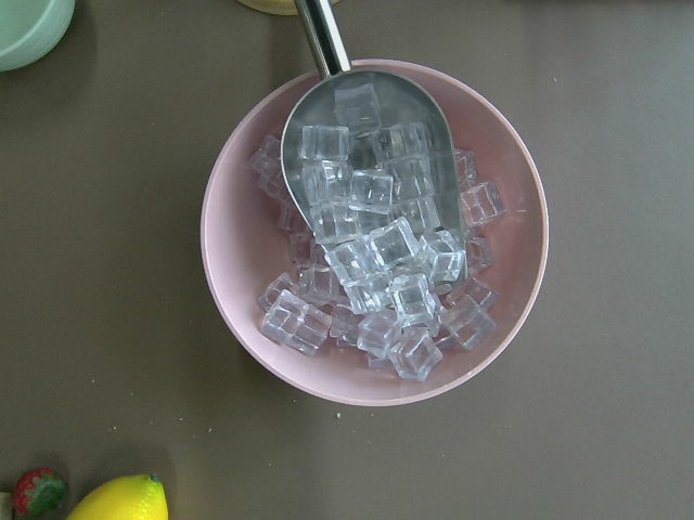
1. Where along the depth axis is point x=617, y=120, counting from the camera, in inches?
15.1 in or so.
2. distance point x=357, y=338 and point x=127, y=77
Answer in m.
I'd say 0.272 m.
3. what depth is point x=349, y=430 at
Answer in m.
Around 0.379 m.
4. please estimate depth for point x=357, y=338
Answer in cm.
It's roughly 32.2 cm from the lens.
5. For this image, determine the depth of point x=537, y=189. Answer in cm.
28.3 cm, roughly.
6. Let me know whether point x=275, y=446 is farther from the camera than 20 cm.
Yes
